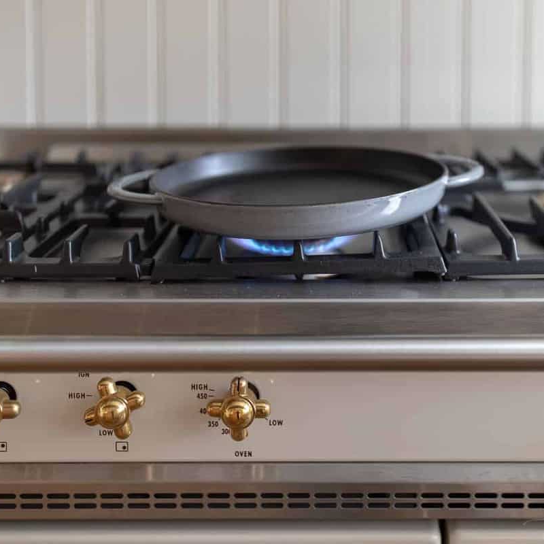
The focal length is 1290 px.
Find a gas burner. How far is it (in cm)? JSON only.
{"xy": [289, 246], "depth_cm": 122.3}
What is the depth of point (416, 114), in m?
1.676
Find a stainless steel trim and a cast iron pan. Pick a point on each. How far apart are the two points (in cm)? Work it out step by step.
Stainless steel trim: at (321, 135), depth ≈ 166.5 cm
Cast iron pan: at (300, 189), depth ≈ 134.5 cm
Gap in the image plane ≈ 9.3 cm
Depth gap = 166.5 - 134.5 = 32.0 cm
Distance = √(gap in the image plane² + depth gap²) = √(9.3² + 32.0²) = 33.3 cm
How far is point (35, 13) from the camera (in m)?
1.656
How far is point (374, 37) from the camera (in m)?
1.651
